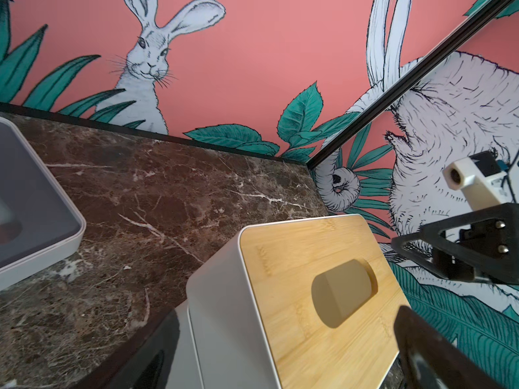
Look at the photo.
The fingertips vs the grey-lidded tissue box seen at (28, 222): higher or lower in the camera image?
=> Lower
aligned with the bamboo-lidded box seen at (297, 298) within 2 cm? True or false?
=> False
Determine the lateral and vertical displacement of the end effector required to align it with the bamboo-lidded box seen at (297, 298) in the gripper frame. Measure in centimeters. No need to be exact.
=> 1 cm to the right, then 4 cm down
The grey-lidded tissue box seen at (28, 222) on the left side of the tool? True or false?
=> True
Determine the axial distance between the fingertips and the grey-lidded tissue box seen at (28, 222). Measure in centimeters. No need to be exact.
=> 15 cm
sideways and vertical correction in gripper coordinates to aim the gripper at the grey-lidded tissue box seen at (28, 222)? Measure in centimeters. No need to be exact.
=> 29 cm to the left, then 5 cm down
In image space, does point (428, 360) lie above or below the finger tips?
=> Below
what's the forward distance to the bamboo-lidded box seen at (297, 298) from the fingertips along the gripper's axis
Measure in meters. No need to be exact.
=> 0.04 m
